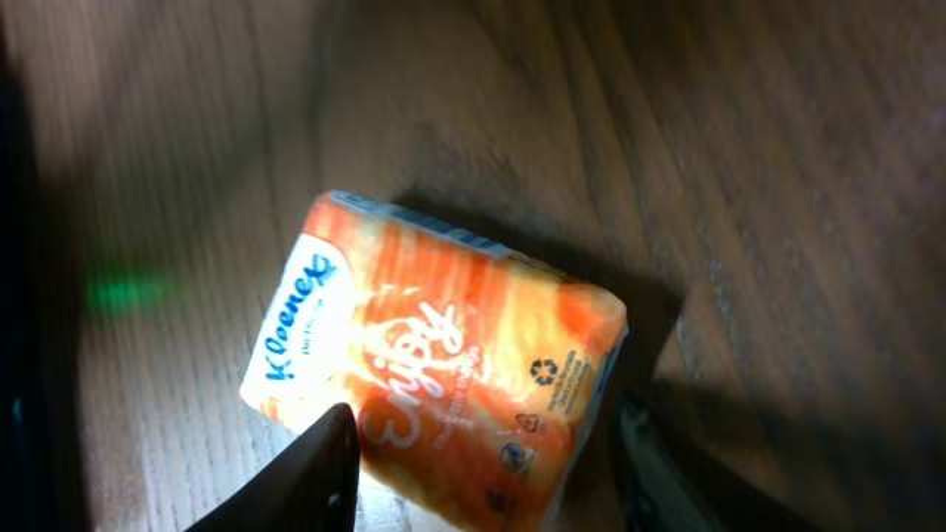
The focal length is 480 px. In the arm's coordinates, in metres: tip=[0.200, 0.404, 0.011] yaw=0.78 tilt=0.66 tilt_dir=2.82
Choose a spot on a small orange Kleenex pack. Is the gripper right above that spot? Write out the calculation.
Small orange Kleenex pack: at (429, 330)
Spot straight below the gripper: (467, 440)
Gap right in the image: about -0.006 m
Gap up in the image: about 0.020 m
Image right, in the arm's axes = (cos(yaw), sin(yaw)) = (cos(0.78), sin(0.78)) = (0.711, 0.703)
Image up, in the arm's axes = (-sin(yaw), cos(yaw)) = (-0.703, 0.711)
Move = gap right * image right + gap up * image up = -0.006 * (0.711, 0.703) + 0.020 * (-0.703, 0.711) = (-0.018, 0.010) m
New position = tip + move = (0.200, 0.404) + (-0.018, 0.010) = (0.182, 0.414) m
Distance to move = sqrt((-0.018)^2 + 0.010^2) = 0.021 m
Lined up (within 0.02 m)? 0.021 >= 0.02, so no
